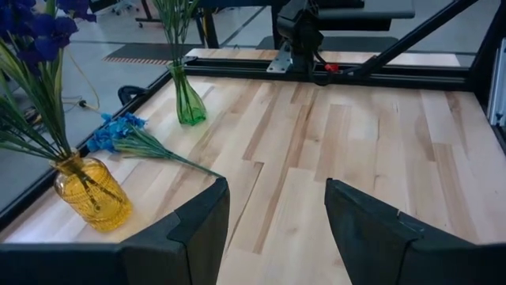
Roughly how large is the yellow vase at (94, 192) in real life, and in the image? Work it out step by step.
Physical size ≈ 12.3 cm
Edges: (63, 161), (124, 222)
Size in pixels = sqrt((124 - 63)^2 + (222 - 161)^2) = 86 px
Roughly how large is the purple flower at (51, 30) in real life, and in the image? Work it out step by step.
Physical size ≈ 3.6 cm
Edges: (36, 47), (65, 16)
Size in pixels = sqrt((65 - 36)^2 + (47 - 16)^2) = 42 px
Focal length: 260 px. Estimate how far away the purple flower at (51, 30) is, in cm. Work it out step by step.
Depth = focal length * physical size / size in pixels = 260 * 3.6 / 42 = 22.3 cm
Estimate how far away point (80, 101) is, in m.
2.492
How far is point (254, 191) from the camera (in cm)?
40.0
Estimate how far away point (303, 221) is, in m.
0.351
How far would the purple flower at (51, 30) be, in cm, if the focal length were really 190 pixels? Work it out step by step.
Depth = focal length * physical size / size in pixels = 190 * 3.6 / 42 = 16.3 cm
